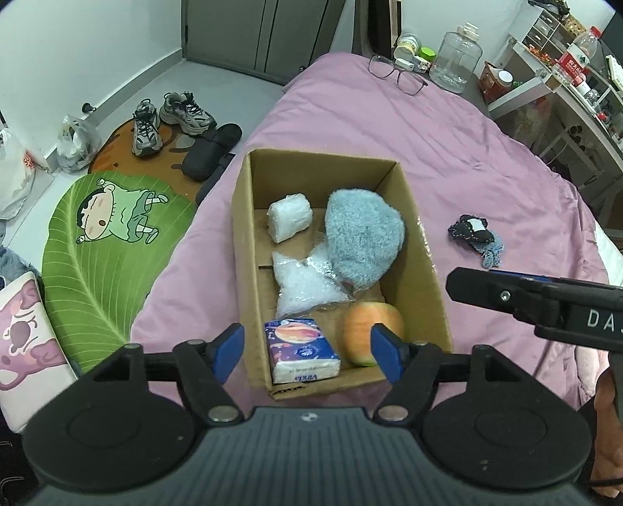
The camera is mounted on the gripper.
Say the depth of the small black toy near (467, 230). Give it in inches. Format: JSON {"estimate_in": 13.9}
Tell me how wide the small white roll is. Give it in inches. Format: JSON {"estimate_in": 1.9}
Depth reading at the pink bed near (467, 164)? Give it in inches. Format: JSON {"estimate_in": 17.9}
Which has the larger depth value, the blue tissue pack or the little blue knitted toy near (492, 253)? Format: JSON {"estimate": "little blue knitted toy"}
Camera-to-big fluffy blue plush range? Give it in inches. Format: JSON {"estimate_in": 10.0}
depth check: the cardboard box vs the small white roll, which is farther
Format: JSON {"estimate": "small white roll"}
